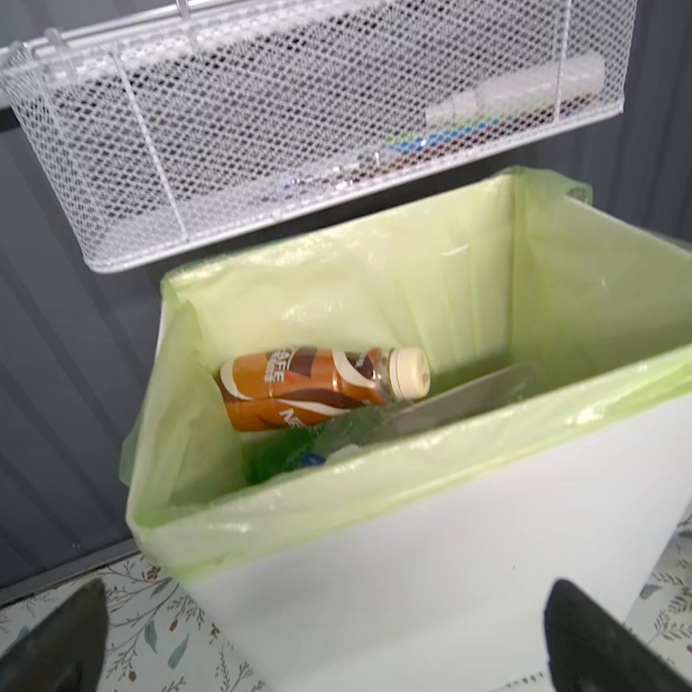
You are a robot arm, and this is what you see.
Would the gripper still be short of the brown bottle at pixel [308, 383] after advancing 4 inches in the direction it points? Format: JSON
Answer:
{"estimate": true}
Which direction and how far sideways to align the fingertips with the brown bottle at pixel [308, 383], in inches? Format: JSON Positive means left.
Answer:
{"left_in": 0.3}
